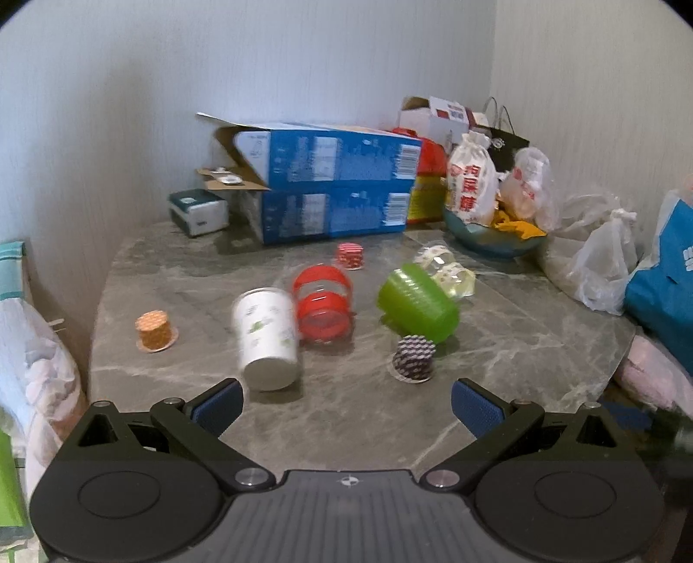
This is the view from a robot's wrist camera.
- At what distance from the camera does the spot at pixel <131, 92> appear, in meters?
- 0.440 m
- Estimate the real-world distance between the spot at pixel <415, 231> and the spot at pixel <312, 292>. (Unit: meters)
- 0.412 m
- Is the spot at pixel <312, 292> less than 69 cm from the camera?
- yes
